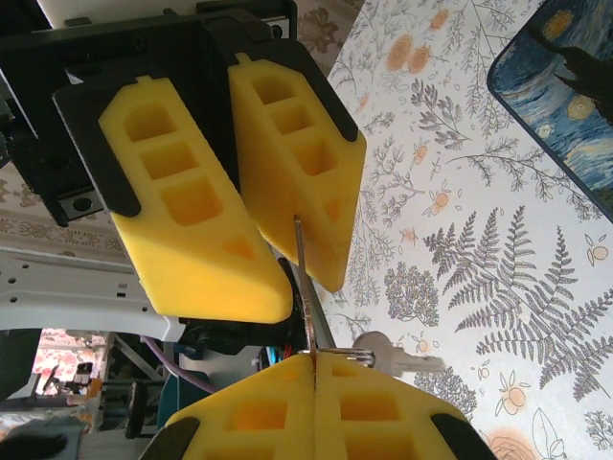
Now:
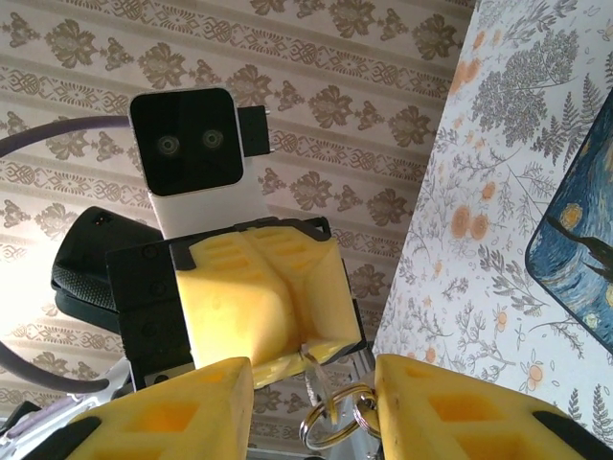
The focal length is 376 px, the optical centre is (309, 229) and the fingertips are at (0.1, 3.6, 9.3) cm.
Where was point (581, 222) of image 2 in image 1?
[567, 31]
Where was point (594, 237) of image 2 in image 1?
[576, 46]
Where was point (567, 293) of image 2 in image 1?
[526, 106]
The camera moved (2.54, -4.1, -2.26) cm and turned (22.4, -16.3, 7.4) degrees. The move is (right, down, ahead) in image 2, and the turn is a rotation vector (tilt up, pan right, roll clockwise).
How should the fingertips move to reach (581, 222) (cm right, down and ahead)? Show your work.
In image 1: (567, 31)
Lens distortion: small
With the camera's turn undone = (567, 31) rotated by (-22.4, 16.3, -7.4) degrees = (682, 128)
Disparity in x = 682 - 581 = 101 px
Pixels from centre = 682 - 309 = 373 px
Depth = (focal length · move right - pixels from centre · move ahead) / disparity = (376 · 2.54 - 373 · (-2.26)) / 101 = (955.04 - (-842.98)) / 101 = 1798.02 / 101 = 17.8 cm
Right of the camera ≈ 13.1 cm
Down from the camera ≈ -0.3 cm
From the fingertips = (right, down, depth) - fingertips = (13.1, -0.3, 17.8) - (0.1, 3.6, 9.3) = (13.0, -3.9, 8.5) cm
Between the fingers? no
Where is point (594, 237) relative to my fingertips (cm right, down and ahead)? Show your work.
In image 1: (576, 46)
Lens distortion: small
With the camera's turn undone = (576, 46) rotated by (-22.4, 16.3, -7.4) degrees = (701, 139)
Disparity in x = 701 - 594 = 107 px
Pixels from centre = 701 - 309 = 392 px
Depth = (focal length · move right - pixels from centre · move ahead) / disparity = (376 · 2.54 - 392 · (-2.26)) / 107 = (955.04 - (-885.92)) / 107 = 1840.96 / 107 = 17.2 cm
Right of the camera ≈ 13.3 cm
Down from the camera ≈ 0.3 cm
From the fingertips = (right, down, depth) - fingertips = (13.3, 0.3, 17.2) - (0.1, 3.6, 9.3) = (13.2, -3.3, 7.9) cm
Between the fingers? no
